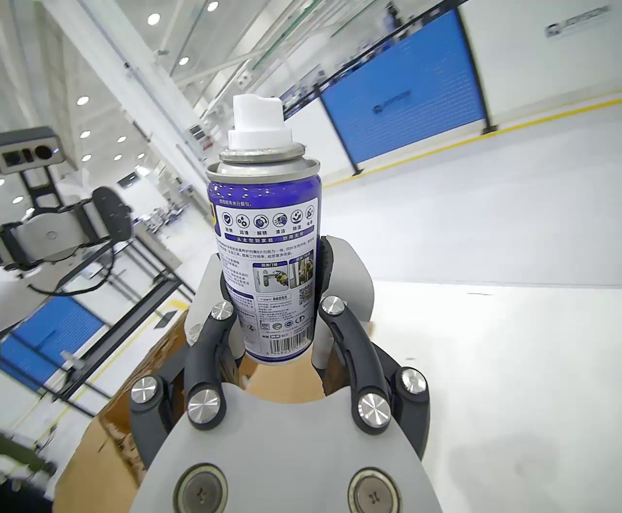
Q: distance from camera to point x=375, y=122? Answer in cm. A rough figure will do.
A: The camera is 251 centimeters from point x=375, y=122.
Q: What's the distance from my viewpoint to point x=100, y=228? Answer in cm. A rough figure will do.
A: Approximately 24 centimeters.
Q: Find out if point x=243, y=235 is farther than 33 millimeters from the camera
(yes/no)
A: Yes
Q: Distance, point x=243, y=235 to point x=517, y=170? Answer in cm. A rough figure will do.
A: Looks like 203 centimeters.
